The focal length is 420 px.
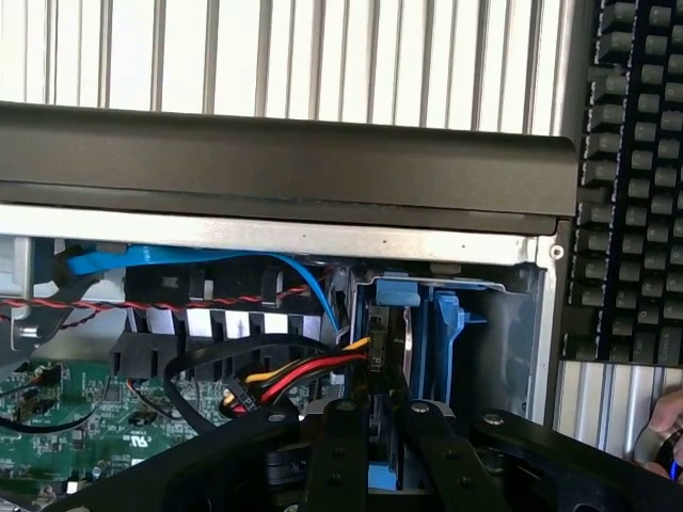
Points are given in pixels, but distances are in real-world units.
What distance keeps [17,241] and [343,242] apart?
12.1 cm

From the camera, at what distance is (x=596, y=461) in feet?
0.28

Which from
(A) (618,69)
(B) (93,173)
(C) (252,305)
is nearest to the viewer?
(B) (93,173)

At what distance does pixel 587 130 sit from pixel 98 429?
16.45 inches

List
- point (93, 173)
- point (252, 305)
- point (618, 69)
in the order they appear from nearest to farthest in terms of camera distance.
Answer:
point (93, 173)
point (252, 305)
point (618, 69)

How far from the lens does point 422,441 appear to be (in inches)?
3.60

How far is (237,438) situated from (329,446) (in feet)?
0.07

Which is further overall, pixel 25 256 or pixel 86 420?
pixel 86 420

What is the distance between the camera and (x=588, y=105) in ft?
0.98

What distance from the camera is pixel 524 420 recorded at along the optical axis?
0.342ft

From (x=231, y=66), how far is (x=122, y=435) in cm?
28.9

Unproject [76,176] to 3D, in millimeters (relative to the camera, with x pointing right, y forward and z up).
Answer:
(-93, 146, 30)

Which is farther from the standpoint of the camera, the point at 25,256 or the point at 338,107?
the point at 338,107

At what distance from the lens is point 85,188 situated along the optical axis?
14.7 centimetres

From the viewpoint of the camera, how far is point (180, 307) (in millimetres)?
216

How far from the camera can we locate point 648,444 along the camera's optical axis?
32.5 cm

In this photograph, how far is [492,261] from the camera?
149 mm

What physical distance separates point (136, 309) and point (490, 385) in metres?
0.19

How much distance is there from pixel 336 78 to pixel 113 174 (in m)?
0.22

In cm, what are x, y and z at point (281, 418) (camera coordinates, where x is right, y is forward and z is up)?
(-1.5, 10.3, -3.9)

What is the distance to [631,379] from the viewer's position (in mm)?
330

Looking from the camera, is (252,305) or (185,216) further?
(252,305)

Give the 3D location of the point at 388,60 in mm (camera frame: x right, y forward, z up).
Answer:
(37, 320, 154)
